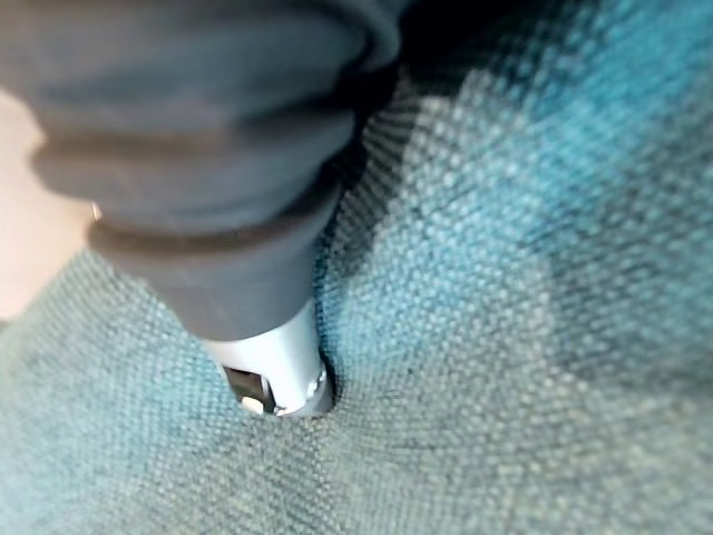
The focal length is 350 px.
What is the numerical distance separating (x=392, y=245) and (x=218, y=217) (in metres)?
0.03

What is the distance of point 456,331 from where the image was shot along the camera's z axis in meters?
0.07

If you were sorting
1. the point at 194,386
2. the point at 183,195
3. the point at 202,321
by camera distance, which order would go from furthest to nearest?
the point at 194,386 > the point at 202,321 > the point at 183,195

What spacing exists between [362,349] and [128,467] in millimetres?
85

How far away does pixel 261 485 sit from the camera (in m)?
0.10

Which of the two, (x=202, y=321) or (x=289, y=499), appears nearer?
(x=202, y=321)

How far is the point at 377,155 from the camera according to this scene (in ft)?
0.21

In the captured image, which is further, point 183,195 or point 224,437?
point 224,437

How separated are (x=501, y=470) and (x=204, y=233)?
64mm

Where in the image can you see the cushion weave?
(523, 333)

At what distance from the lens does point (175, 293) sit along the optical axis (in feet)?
0.21

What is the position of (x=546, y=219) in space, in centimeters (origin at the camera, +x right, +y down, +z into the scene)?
(3.3, -1.0, 5.6)

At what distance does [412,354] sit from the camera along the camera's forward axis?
0.234ft

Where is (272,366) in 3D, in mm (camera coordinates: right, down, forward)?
(-15, 18, 79)

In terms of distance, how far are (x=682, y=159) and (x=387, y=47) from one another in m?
0.04

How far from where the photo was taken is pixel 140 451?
0.10 m

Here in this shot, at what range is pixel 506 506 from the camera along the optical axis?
0.06 metres

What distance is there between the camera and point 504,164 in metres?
0.06
